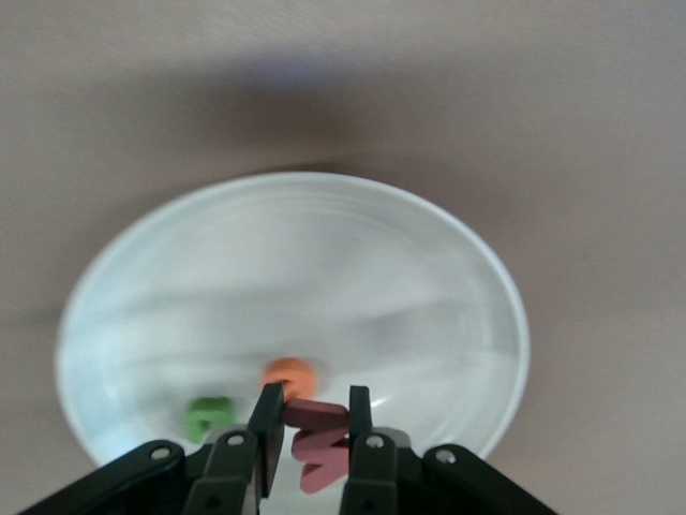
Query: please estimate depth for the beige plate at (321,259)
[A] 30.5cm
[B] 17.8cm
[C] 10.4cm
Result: B
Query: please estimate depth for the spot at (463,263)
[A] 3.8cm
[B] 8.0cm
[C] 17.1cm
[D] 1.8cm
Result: C
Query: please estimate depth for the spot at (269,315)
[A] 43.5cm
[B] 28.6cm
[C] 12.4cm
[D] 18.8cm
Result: D
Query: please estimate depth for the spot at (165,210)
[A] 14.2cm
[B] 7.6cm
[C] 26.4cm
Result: A
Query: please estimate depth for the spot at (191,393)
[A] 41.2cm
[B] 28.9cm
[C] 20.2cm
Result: C
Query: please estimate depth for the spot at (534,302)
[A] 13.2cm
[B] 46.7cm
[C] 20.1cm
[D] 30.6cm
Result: C
